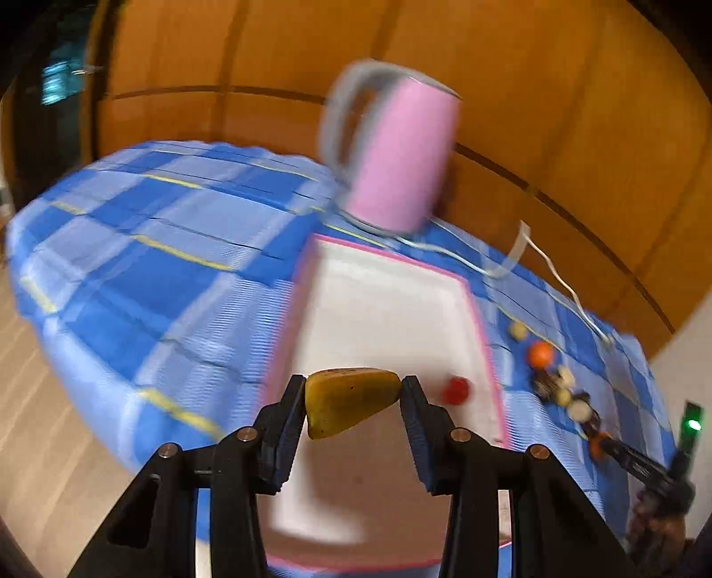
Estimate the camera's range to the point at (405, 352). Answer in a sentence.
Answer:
The camera sees the point at (405, 352) at a depth of 242 millimetres.
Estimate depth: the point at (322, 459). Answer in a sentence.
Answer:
In camera coordinates, the point at (322, 459) has a depth of 158 millimetres.
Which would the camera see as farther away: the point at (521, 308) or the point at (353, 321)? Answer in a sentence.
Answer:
Comparing how far the point at (521, 308) and the point at (353, 321) are from the camera, the farther is the point at (521, 308).
